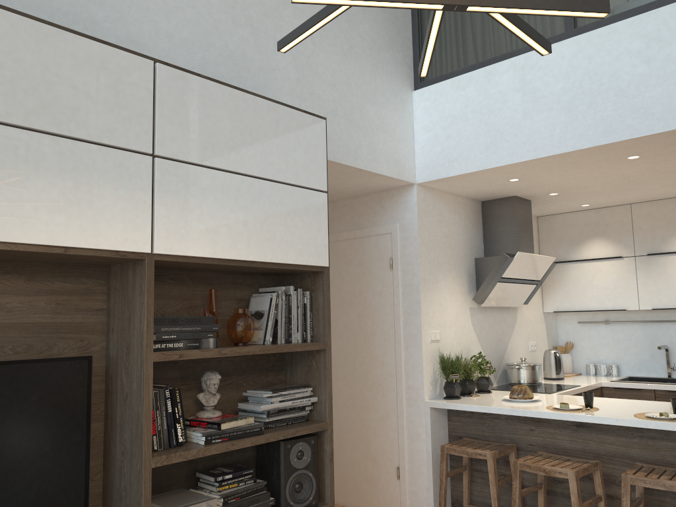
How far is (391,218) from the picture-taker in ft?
14.4

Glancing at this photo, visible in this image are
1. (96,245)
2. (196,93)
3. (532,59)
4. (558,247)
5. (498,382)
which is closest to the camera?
(96,245)

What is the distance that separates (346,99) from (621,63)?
163cm

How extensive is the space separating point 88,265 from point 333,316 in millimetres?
2561

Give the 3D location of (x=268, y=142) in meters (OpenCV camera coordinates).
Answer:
(-0.33, -0.52, 2.76)

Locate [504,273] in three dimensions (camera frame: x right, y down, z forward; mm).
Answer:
(1300, 157, 4566)

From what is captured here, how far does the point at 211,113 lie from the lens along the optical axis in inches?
99.8

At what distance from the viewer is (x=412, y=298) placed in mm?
4219

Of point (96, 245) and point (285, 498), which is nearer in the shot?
point (96, 245)

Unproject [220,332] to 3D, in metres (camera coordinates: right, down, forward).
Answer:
(-0.57, 0.39, 2.86)

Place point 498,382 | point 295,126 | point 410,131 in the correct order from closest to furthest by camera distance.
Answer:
point 295,126 → point 410,131 → point 498,382

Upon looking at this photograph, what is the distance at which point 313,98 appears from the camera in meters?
3.54

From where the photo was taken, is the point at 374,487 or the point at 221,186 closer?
the point at 221,186

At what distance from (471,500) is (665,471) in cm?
135

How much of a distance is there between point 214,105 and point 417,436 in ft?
8.90

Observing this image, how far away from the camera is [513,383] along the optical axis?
4.82 m

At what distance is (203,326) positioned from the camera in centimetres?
248

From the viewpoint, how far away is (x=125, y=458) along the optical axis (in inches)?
89.1

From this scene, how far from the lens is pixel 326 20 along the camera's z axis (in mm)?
1410

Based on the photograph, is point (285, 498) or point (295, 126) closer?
point (285, 498)

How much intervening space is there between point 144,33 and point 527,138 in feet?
7.68

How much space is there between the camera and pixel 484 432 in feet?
13.2

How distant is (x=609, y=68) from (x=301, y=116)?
186 centimetres
